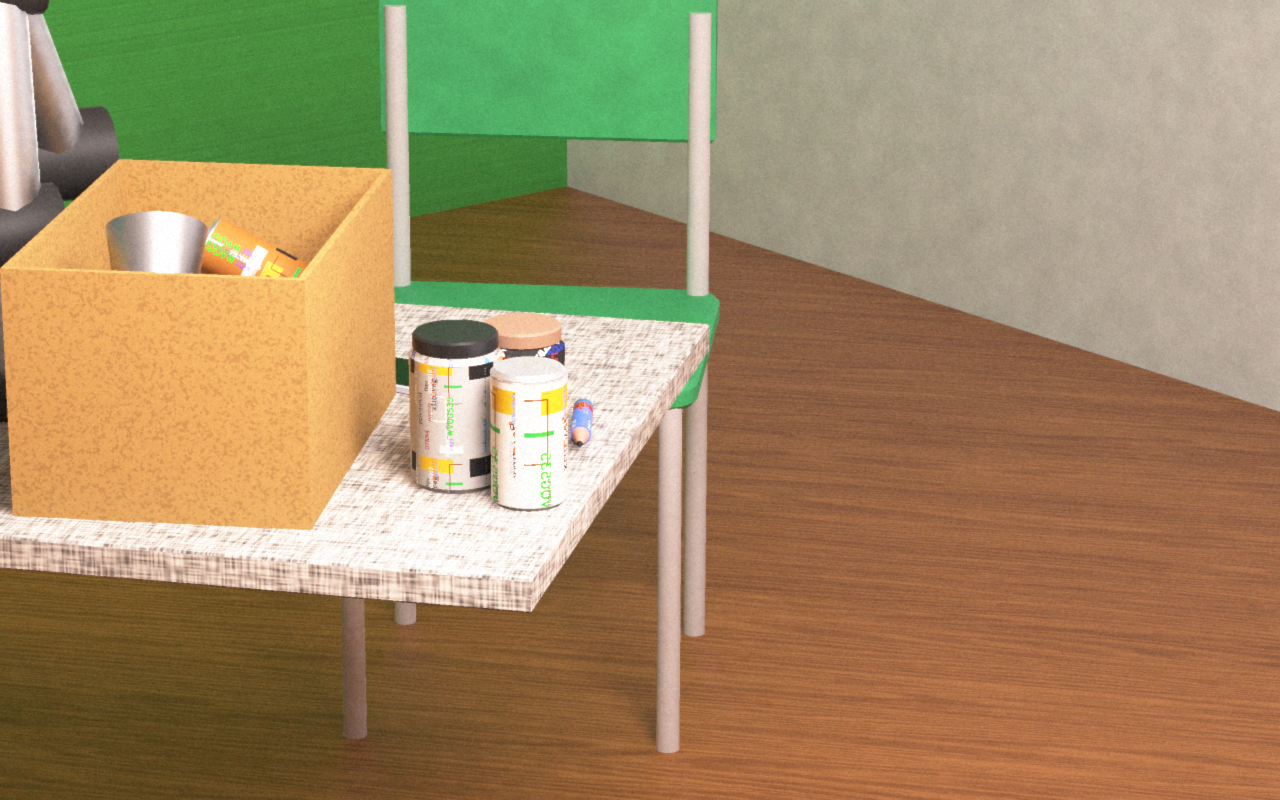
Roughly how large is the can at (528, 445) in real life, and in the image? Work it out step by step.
Real size ~ 13.3 cm
Edge pixels: (528, 356), (528, 511)
Size in pixels = 511 - 356 = 155 px
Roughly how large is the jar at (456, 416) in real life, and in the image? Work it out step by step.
Real size ~ 15.2 cm
Edge pixels: (456, 319), (456, 493)
Size in pixels = 493 - 319 = 174 px
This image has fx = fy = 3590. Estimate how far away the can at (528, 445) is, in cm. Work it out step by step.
Distance = focal length * real size / size in pixels = 3590 * 13.3 / 155 = 308.0 cm
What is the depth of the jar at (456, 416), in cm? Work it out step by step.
Distance = focal length * real size / size in pixels = 3590 * 15.2 / 174 = 313.6 cm
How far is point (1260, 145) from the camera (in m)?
5.491
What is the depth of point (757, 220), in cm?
645.6
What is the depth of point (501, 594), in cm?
293.7
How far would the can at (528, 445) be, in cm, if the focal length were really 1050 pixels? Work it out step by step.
Distance = focal length * real size / size in pixels = 1050 * 13.3 / 155 = 90.1 cm
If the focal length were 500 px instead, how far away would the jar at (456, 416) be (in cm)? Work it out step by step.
Distance = focal length * real size / size in pixels = 500 * 15.2 / 174 = 43.7 cm
